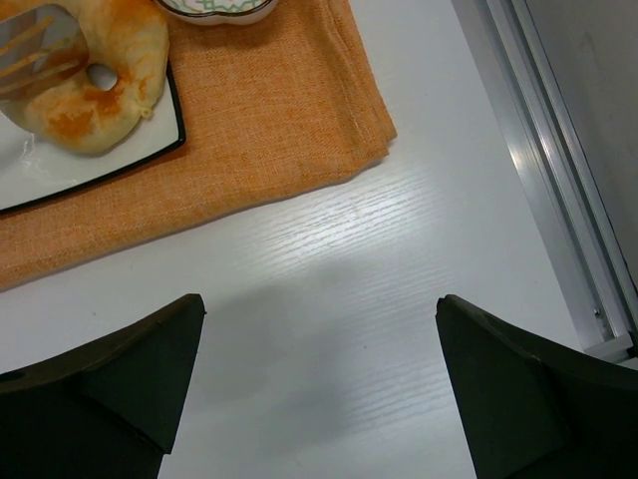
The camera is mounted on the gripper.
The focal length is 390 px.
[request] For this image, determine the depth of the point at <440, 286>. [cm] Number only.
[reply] 27.5
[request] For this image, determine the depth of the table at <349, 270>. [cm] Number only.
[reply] 27.4
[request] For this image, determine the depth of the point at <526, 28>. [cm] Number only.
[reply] 28.9
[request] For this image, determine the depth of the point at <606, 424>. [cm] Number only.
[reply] 6.1
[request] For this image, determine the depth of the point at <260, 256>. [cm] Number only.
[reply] 27.4
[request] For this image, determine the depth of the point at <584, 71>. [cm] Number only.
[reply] 28.0
